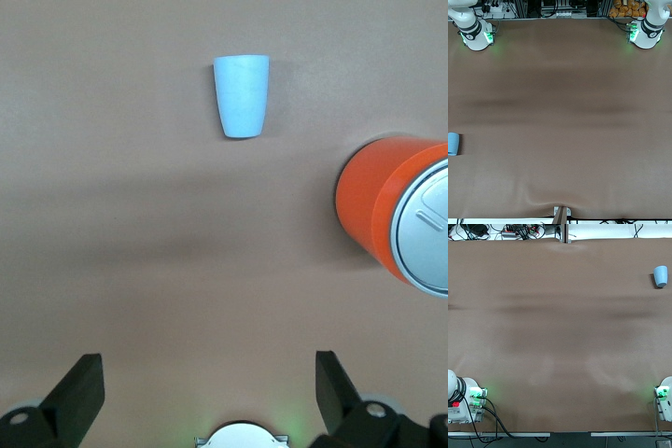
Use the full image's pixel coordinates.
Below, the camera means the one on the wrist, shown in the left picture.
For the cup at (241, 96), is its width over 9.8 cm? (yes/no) no
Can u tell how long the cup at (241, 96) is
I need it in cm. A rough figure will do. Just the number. 11
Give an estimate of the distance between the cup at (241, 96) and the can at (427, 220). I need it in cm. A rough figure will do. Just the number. 28
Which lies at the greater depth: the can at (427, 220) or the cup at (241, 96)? cup
